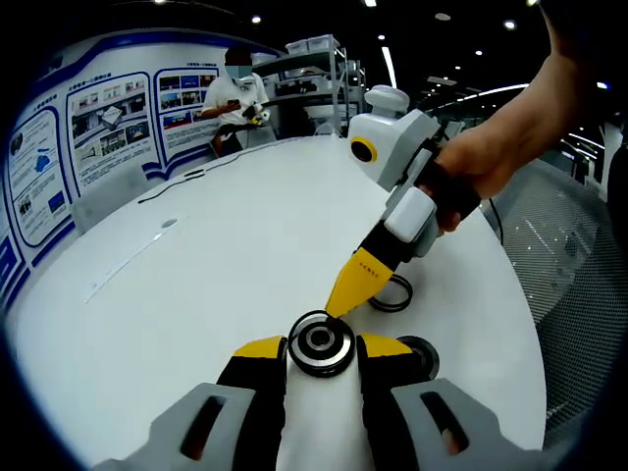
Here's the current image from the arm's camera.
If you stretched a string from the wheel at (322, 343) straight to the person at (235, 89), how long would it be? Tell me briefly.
Around 165.4 centimetres.
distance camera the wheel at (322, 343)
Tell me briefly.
Its depth is about 12.6 centimetres.
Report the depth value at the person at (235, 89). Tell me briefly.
The depth is 112.8 centimetres.
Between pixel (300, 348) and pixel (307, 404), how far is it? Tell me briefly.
Looks like 4.1 centimetres.
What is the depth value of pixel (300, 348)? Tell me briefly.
About 12.4 centimetres from the camera.
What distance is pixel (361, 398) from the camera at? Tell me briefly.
Its depth is about 10.6 centimetres.
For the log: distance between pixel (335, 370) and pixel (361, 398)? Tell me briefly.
roughly 2.8 centimetres
